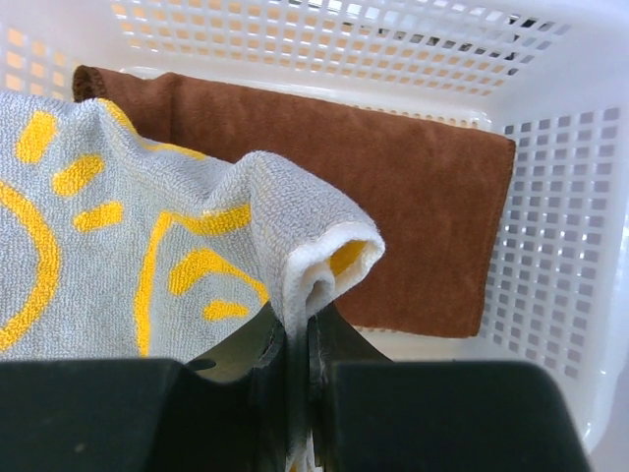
[request] depth check: the yellow towel at (109, 256) vs the spot at (390, 54), which is farther
[reply] the spot at (390, 54)
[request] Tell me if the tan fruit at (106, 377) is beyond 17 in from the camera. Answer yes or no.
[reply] not visible
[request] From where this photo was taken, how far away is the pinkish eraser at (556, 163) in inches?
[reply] pinkish eraser not found
[request] What's the straight distance from the spot at (150, 335) over to the spot at (315, 123) in inches?
[reply] 6.6 in
[request] Give a pixel on a white basket, and its distance along the optical axis in inches.
[reply] (569, 275), 9.4 in
